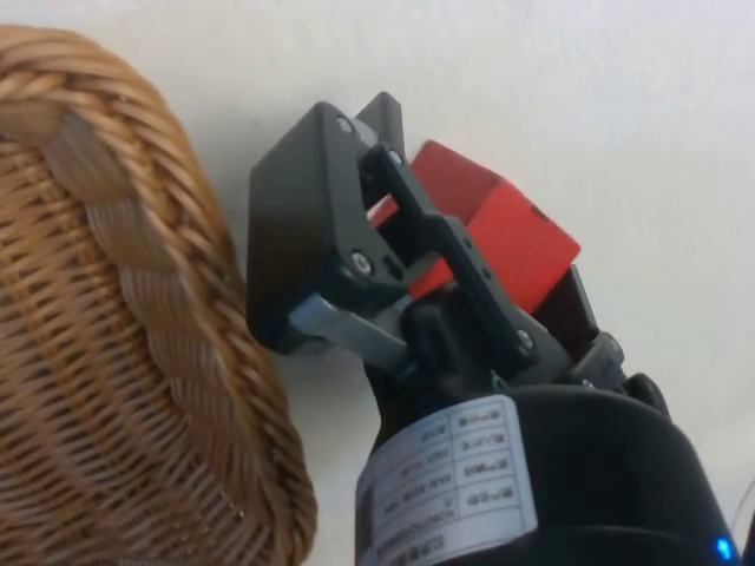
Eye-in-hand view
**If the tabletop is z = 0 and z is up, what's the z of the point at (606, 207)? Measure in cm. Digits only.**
0.0

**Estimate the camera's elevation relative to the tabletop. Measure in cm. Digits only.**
23.2

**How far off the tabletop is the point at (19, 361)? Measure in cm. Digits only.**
1.6

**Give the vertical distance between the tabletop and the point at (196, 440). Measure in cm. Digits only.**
2.1

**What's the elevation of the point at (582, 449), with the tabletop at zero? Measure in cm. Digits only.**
16.1

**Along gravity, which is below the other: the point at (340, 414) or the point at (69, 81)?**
point at (340, 414)

